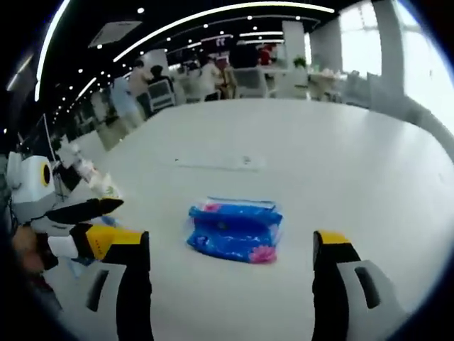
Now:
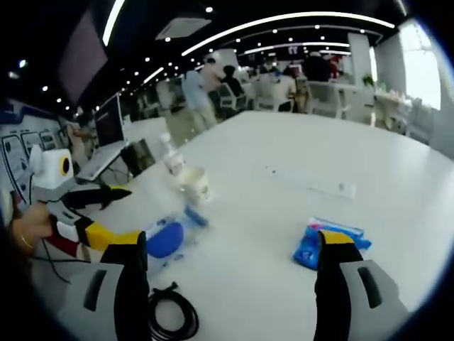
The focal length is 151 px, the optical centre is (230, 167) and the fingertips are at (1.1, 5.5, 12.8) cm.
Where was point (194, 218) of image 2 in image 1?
[104, 219]
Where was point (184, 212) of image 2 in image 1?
[99, 216]
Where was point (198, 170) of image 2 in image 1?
[104, 173]
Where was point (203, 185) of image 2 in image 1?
[107, 186]
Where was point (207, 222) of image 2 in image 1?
[113, 220]
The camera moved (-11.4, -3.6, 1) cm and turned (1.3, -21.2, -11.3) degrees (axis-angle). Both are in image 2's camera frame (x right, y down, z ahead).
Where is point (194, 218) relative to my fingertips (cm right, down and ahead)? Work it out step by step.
In image 1: (104, 219)
Lens distortion: too large to triangulate
Depth by eye ~ 31.5 cm
Right of the camera ~ -7.8 cm
Down from the camera ~ 11.2 cm
Offset = (right, down, depth) - fingertips = (-7.8, 11.2, 31.5) - (1.1, 5.5, 12.8) = (-8.9, 5.7, 18.7) cm
Would the fingertips close on that exact spot? no
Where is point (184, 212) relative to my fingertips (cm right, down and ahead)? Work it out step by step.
In image 1: (99, 216)
Lens distortion: too large to triangulate
Depth by eye ~ 34.7 cm
Right of the camera ~ -11.3 cm
Down from the camera ~ 11.1 cm
Offset = (right, down, depth) - fingertips = (-11.3, 11.1, 34.7) - (1.1, 5.5, 12.8) = (-12.4, 5.6, 21.9) cm
Would the fingertips close on that exact spot? no
